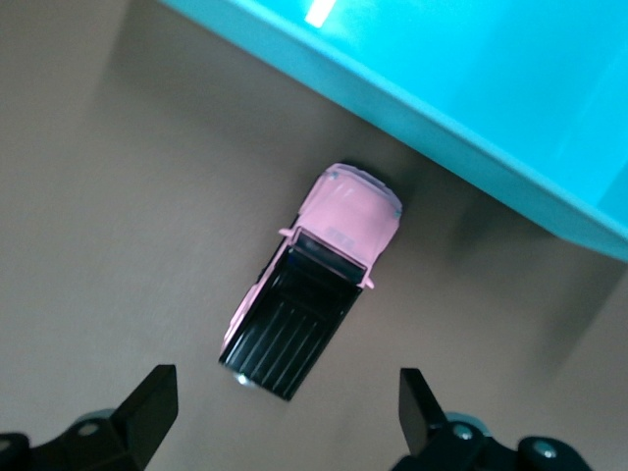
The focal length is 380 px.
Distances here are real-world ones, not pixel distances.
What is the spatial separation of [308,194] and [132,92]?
0.388ft

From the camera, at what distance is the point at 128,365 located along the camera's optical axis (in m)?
0.237

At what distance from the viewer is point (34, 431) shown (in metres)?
0.242

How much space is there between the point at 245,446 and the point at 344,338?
9.8 cm

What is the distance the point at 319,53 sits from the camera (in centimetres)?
12.6

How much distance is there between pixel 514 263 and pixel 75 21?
29.2 cm

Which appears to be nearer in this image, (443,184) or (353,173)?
(353,173)

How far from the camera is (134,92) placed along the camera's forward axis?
0.217 meters

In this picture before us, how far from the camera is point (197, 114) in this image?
0.219m

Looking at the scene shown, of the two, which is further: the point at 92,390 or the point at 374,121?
the point at 92,390

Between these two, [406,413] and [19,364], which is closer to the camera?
[406,413]

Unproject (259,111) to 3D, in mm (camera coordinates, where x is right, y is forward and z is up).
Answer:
(-33, 219, 73)

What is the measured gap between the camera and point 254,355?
0.194 meters

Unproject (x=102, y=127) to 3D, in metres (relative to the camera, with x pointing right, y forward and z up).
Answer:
(-0.124, 0.219, 0.064)

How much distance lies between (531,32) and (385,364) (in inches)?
8.40

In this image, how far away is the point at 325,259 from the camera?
0.191 meters

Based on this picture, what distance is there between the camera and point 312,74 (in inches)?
6.79

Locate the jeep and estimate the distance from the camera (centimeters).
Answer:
[315, 280], 19.1 centimeters
